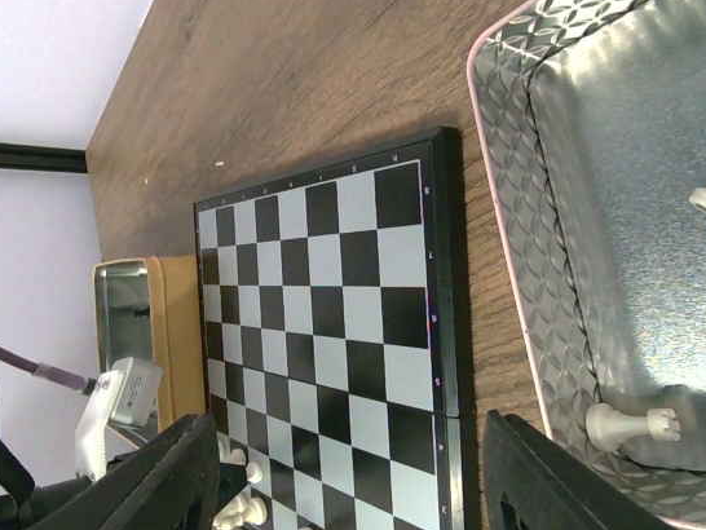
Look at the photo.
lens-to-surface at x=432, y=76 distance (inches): 10.5
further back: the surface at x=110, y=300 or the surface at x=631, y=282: surface at x=110, y=300
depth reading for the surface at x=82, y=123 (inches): 29.2
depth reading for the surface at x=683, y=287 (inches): 7.2
